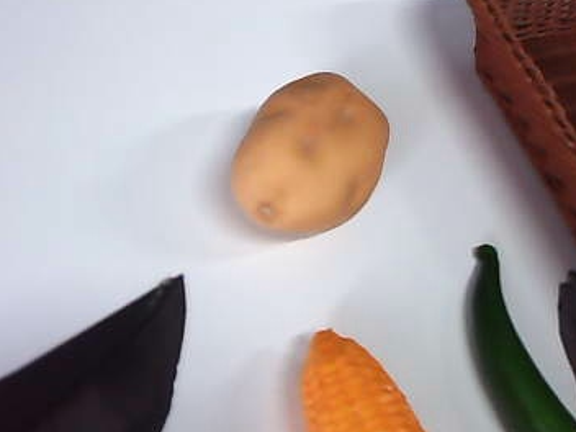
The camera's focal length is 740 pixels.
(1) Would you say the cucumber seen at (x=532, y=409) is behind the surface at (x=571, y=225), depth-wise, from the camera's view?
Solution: no
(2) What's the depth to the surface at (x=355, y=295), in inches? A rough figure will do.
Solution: 14 inches
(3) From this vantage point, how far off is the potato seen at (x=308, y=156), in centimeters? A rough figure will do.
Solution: 32 centimeters
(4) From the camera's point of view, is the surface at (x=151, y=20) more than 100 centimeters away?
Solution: no
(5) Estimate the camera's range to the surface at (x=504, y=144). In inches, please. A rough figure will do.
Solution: 17 inches
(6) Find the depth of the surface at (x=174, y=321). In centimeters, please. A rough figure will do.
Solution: 13 centimeters
